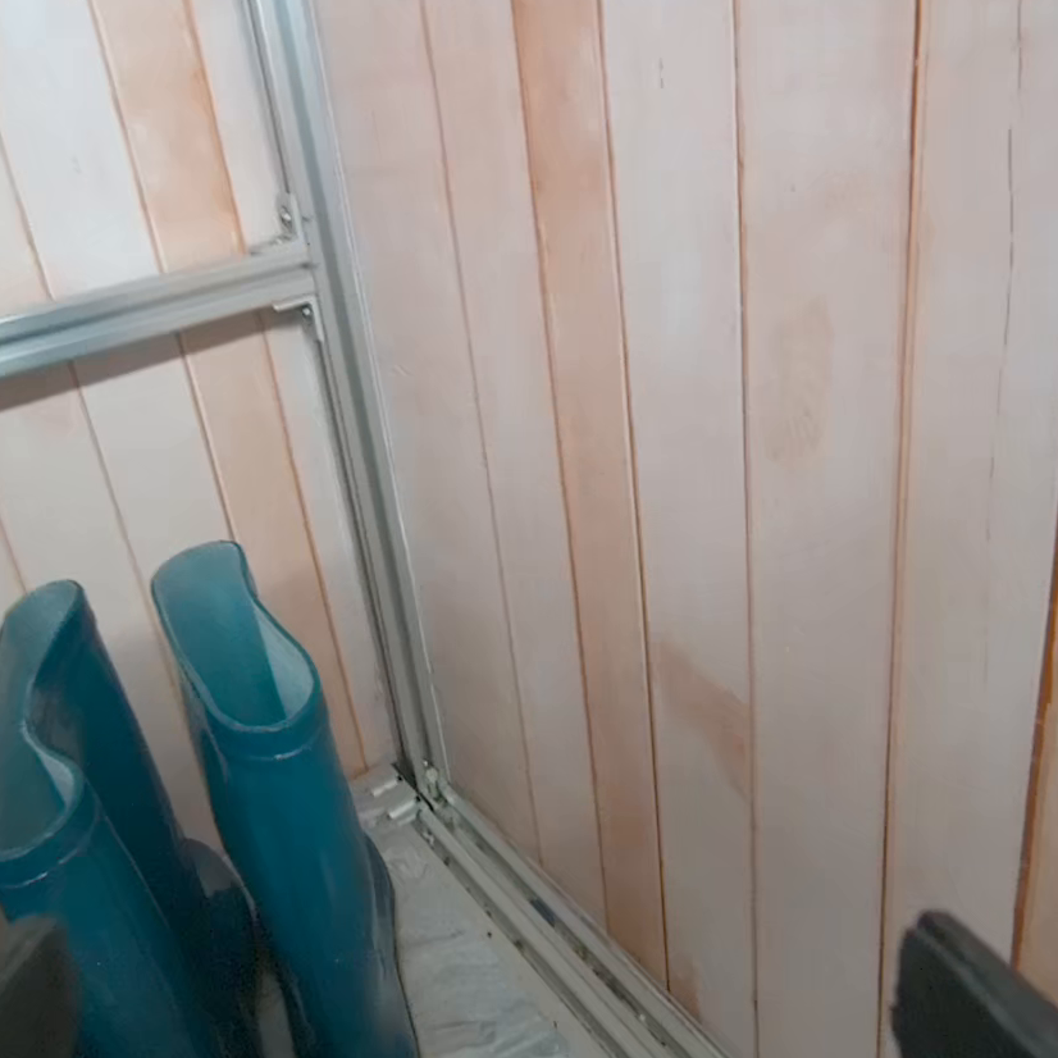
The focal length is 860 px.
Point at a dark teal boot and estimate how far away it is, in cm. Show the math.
Location: (286, 816)
Edges: (244, 880), (368, 841)
Size in the image = √((368 − 244)² + (880 − 841)²) = 130 px
True size ≈ 4.7 cm
Distance = focal length × true size / size in the image = 860 × 4.7 / 130 = 31.1 cm
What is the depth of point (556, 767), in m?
0.55
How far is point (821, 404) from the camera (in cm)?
29.8
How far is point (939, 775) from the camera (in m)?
0.31
